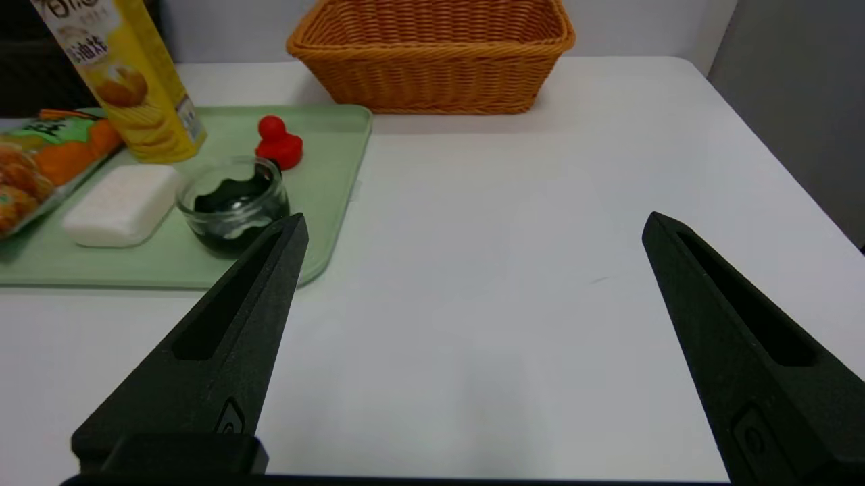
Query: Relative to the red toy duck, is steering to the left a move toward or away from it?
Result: toward
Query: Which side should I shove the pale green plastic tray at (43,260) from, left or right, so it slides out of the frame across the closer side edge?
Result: right
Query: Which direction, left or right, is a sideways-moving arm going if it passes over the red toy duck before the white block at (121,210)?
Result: left
